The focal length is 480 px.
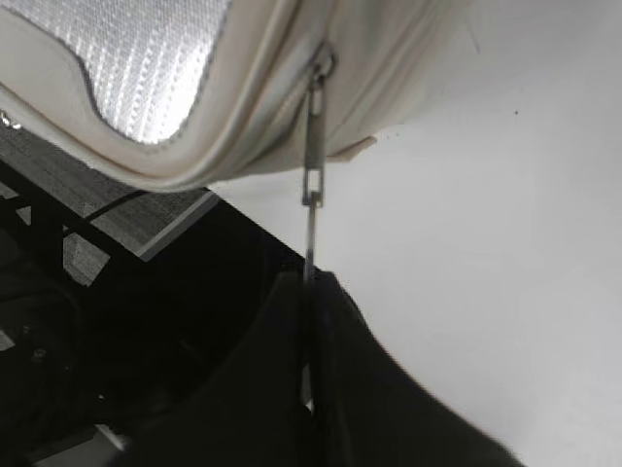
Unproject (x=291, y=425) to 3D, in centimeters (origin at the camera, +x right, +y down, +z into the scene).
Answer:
(-0.3, 2.8, 6.4)

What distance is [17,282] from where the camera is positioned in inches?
15.93

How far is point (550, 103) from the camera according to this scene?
0.648 ft

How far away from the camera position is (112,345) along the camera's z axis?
0.414 meters

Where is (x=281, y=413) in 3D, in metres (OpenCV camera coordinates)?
(-0.004, 0.027, 0.066)

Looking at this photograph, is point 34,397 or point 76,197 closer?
point 34,397

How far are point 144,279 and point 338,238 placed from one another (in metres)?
0.398

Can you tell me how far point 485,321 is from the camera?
0.768 ft

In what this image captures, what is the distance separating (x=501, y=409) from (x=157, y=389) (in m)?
0.329

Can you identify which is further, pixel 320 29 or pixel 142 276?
pixel 142 276

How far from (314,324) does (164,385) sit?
1.357ft

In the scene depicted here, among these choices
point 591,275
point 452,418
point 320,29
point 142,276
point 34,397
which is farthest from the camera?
point 142,276

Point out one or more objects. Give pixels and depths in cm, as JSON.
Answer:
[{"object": "side slider", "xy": [317, 78], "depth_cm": 12.4}, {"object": "bag", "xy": [292, 57], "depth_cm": 11.3}]

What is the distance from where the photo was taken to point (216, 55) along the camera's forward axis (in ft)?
0.347

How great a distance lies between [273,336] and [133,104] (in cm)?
7.7

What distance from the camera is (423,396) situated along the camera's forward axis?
71 mm

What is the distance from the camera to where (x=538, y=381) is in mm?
229

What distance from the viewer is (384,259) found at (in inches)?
9.96
